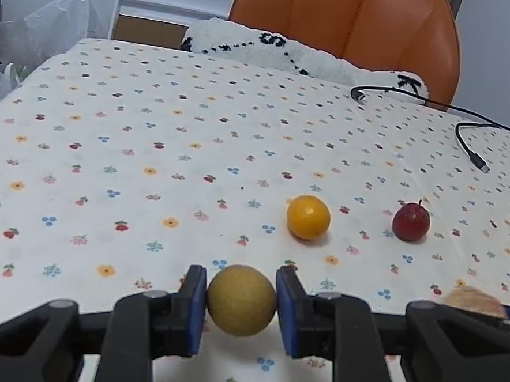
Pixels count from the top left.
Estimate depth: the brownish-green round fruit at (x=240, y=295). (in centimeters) 14.0cm
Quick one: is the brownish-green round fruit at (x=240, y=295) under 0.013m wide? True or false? false
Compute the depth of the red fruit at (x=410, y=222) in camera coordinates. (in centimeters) 25.5cm
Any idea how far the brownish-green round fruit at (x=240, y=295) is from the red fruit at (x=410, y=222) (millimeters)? 156mm
